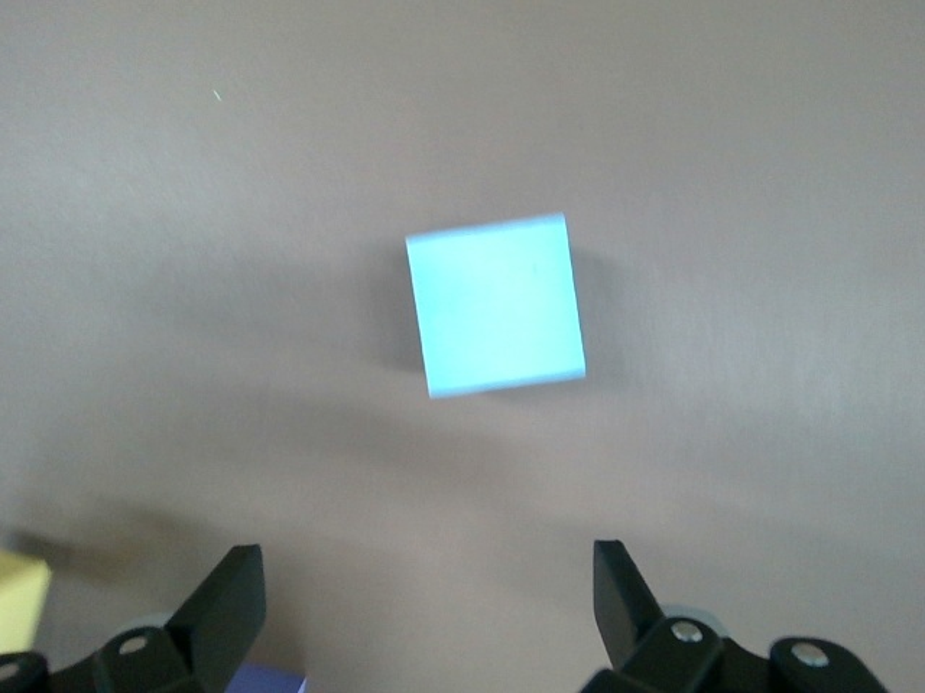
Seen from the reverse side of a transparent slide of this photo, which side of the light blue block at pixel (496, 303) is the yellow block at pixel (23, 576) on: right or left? right
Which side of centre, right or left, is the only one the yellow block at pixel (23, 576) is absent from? right
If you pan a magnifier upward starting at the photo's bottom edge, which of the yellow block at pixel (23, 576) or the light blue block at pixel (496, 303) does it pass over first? the yellow block
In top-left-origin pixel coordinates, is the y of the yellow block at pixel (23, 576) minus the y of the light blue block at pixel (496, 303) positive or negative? positive
